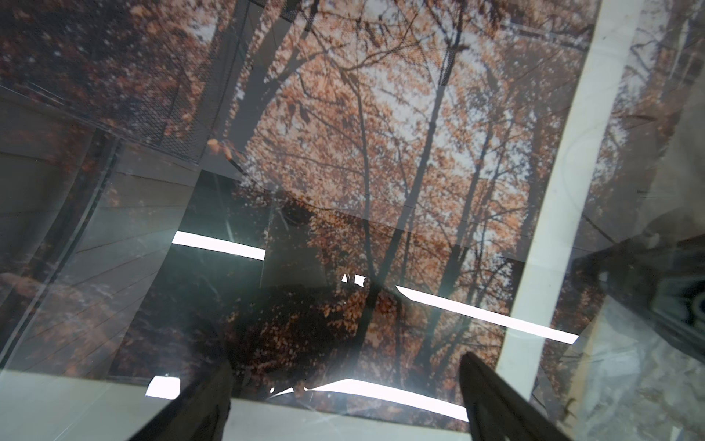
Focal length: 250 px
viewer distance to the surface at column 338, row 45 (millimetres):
101
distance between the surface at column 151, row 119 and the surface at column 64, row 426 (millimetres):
109
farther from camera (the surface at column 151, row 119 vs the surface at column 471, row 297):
surface at column 471, row 297
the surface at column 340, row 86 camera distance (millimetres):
102
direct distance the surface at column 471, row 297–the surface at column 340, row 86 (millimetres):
109
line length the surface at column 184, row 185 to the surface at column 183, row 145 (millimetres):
14
